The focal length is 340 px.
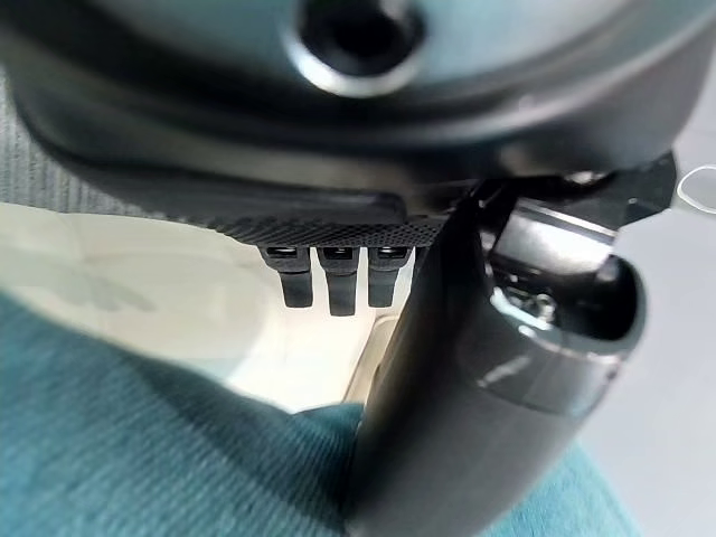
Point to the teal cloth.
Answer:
(144, 448)

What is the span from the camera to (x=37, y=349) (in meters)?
0.072

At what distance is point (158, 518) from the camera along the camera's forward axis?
0.210 ft

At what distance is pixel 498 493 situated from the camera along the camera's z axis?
0.219ft

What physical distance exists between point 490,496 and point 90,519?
0.074 meters

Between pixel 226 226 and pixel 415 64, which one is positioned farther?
pixel 226 226

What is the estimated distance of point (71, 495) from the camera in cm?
6.0

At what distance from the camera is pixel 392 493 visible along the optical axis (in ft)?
0.243

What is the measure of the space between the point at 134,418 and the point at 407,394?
0.059 meters

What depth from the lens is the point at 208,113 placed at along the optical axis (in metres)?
0.048

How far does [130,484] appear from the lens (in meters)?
0.065

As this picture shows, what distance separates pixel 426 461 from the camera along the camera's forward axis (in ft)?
0.219

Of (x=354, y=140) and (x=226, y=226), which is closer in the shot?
(x=354, y=140)

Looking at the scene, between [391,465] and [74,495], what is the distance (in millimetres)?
59

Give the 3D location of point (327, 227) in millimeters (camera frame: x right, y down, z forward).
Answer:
(-12, -14, 85)

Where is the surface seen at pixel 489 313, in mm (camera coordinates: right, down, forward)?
(18, 5, 53)

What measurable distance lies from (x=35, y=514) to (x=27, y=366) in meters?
0.028
